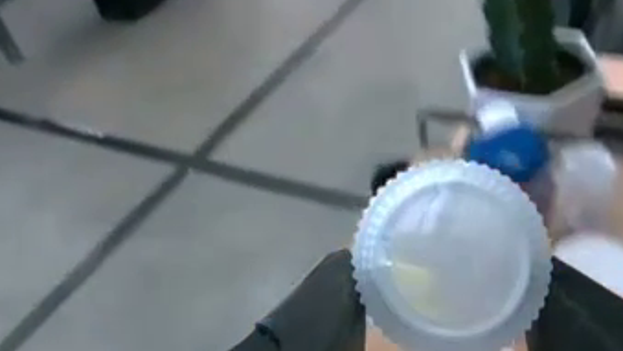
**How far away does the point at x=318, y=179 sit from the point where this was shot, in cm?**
About 205.5 cm.

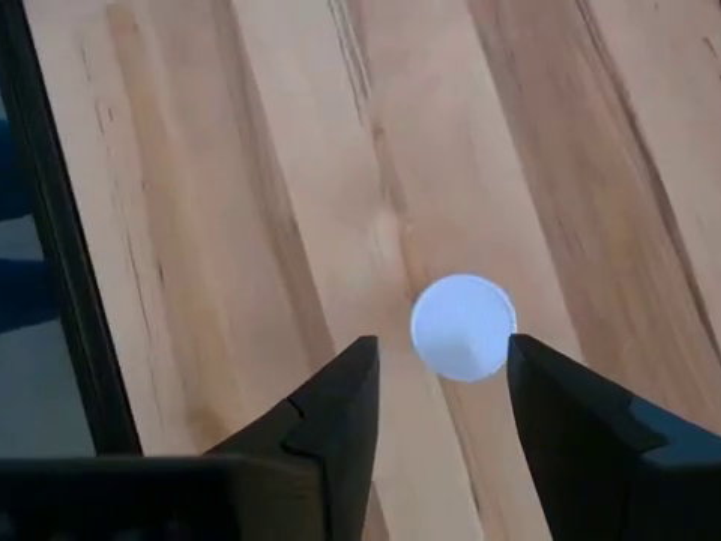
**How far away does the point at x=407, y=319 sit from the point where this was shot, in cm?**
About 18.5 cm.

